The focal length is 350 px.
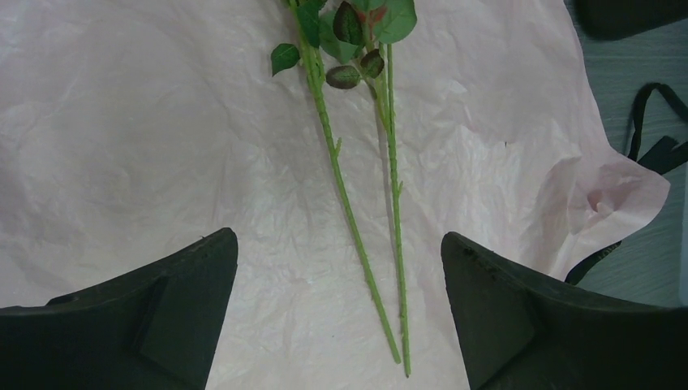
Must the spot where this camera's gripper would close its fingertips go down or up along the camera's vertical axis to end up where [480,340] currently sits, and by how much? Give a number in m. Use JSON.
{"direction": "down", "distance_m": 0.026}

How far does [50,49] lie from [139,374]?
20.4 centimetres

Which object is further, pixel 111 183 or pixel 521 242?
pixel 521 242

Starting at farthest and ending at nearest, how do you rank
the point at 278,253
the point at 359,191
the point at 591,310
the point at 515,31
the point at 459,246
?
the point at 515,31, the point at 359,191, the point at 278,253, the point at 459,246, the point at 591,310

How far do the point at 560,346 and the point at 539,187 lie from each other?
337 millimetres

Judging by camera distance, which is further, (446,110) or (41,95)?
(446,110)

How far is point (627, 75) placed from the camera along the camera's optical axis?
42.2cm

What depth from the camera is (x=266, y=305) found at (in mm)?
269

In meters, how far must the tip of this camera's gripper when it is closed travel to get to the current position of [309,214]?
0.129

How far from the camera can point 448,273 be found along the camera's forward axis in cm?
13.8

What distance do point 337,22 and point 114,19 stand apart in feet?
0.466

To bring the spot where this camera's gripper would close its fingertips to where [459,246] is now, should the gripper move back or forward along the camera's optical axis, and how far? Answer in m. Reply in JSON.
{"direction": "back", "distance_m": 0.025}

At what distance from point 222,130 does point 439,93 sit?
18.9 centimetres

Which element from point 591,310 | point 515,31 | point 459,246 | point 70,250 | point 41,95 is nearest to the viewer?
point 591,310

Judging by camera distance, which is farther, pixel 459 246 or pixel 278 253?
pixel 278 253

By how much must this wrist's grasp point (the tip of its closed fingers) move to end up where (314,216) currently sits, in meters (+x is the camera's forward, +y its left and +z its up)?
(0.129, 0.021, 0.003)

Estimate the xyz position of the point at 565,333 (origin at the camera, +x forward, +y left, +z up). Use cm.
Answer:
(6.5, -4.2, -2.6)

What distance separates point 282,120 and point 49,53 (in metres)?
0.138

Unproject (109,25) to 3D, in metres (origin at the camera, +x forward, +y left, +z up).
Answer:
(0.205, 0.139, 0.102)

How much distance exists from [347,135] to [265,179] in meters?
0.075

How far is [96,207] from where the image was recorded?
0.215 metres

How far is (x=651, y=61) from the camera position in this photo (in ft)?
1.433

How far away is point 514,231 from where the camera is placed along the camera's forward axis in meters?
0.359

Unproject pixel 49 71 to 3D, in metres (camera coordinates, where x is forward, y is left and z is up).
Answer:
(0.193, 0.164, 0.070)

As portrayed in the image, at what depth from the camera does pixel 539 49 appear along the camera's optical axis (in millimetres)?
351

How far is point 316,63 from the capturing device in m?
0.248

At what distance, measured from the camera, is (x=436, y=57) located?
30.8 centimetres
